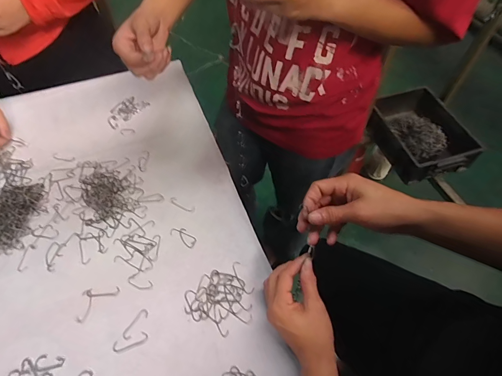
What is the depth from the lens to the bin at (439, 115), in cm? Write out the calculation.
Opposite edges: (384, 96), (454, 171)
Physical size across the line of sight: about 36.5 cm
Size in pixels = sqrt((454 - 384)^2 + (171 - 96)^2) = 103 px
Focal length: about 320 px
Distance from the camera = focal length * physical size / size in pixels = 320 * 36.5 / 103 = 113.4 cm
